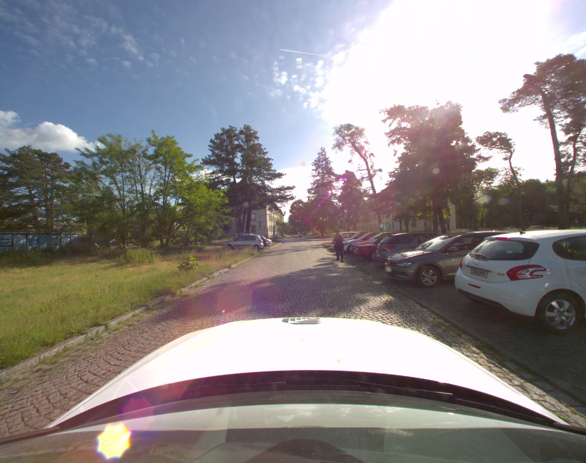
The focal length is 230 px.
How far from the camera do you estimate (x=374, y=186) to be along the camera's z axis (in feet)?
129

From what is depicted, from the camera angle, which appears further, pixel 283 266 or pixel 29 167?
pixel 29 167

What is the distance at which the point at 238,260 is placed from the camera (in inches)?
518

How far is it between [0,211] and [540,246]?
63.2 metres

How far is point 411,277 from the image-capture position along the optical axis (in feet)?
20.8

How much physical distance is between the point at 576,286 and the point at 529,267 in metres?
0.61

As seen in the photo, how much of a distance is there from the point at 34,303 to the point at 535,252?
10357 millimetres

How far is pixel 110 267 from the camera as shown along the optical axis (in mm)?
11295

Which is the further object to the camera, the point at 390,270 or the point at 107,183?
the point at 107,183

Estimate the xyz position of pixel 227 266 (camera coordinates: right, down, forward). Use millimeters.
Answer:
(-3092, 1643, 11214)

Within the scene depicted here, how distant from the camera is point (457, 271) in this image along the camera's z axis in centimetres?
476

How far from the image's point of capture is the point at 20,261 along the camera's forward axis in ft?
43.5

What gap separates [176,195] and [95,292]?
1465 cm

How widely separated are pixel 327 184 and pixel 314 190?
562 centimetres

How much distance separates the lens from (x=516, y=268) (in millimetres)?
3602

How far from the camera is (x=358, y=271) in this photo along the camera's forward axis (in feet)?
30.5

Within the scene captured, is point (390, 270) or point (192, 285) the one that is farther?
point (192, 285)

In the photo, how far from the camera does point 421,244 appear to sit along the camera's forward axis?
24.6ft

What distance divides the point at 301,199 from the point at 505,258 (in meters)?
76.7

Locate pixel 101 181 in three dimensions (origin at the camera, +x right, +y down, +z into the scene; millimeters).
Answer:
(-15654, -4082, 19439)

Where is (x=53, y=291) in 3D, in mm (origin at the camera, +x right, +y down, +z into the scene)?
(-6665, 1663, 6669)

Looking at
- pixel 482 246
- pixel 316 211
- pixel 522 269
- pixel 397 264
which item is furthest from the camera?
pixel 316 211

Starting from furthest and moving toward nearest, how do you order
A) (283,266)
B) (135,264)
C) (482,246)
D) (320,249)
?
(320,249), (135,264), (283,266), (482,246)
